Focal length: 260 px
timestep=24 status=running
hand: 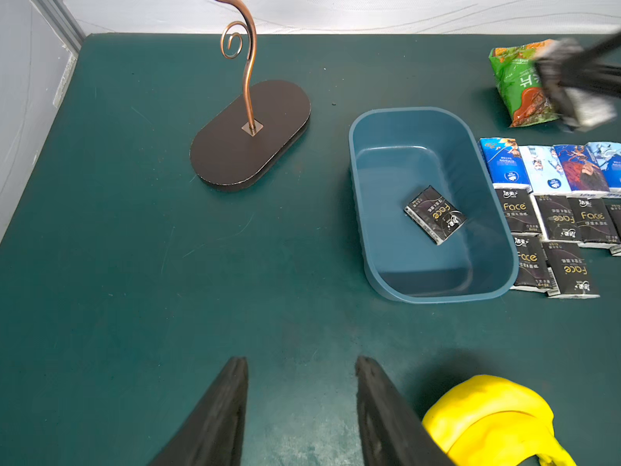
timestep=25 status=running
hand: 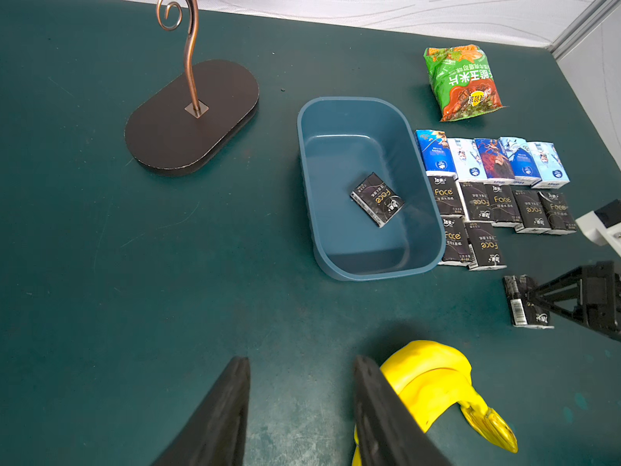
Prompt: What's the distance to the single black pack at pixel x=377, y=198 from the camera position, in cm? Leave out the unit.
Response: 36.9

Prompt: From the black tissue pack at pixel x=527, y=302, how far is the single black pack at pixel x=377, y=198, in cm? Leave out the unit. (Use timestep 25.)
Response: 23.4

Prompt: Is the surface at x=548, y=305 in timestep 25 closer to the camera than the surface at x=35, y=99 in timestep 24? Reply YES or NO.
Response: YES

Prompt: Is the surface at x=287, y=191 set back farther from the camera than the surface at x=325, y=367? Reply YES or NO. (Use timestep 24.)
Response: YES

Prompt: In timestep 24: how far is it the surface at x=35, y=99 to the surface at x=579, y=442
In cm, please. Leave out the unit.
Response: 86.1

